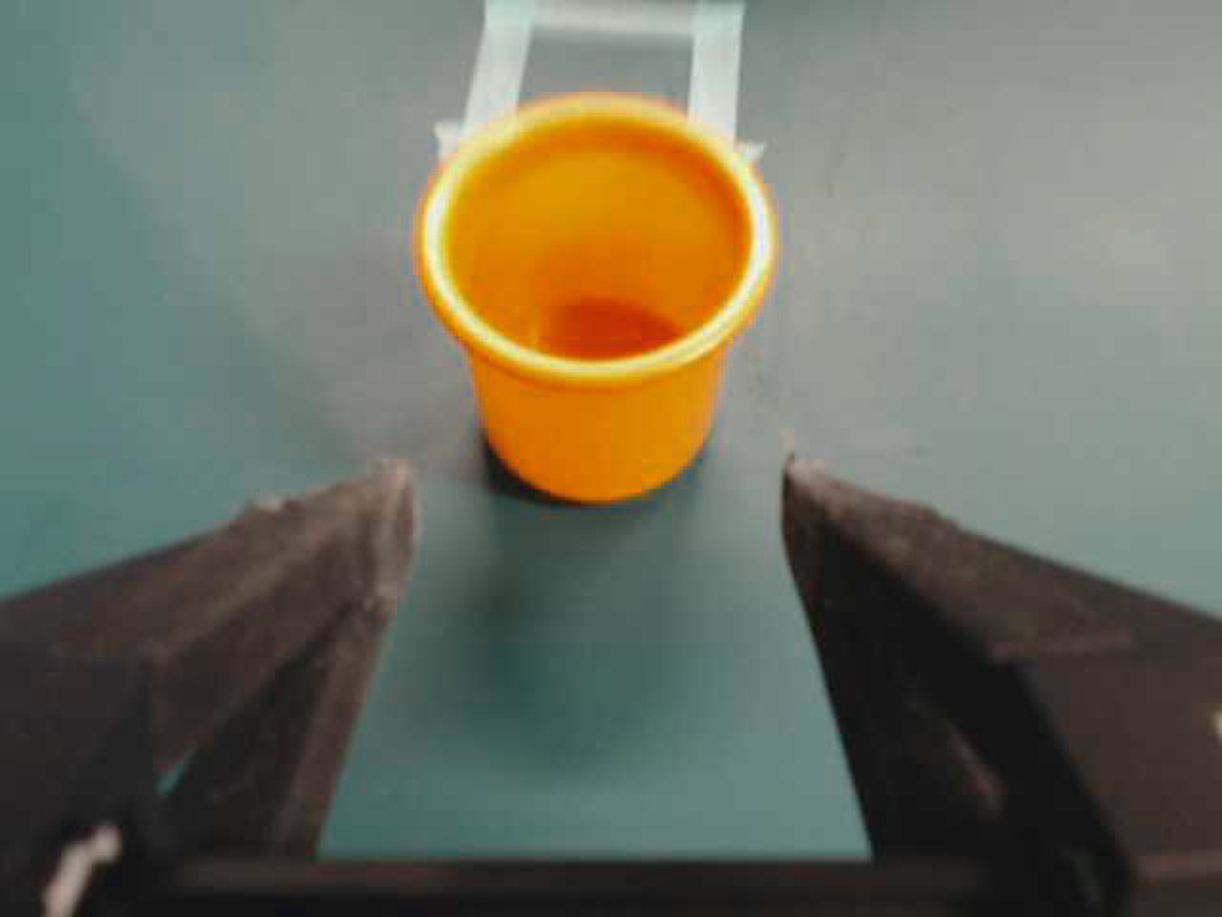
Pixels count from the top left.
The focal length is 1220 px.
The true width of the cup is 53 mm.
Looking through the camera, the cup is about 230 mm away.
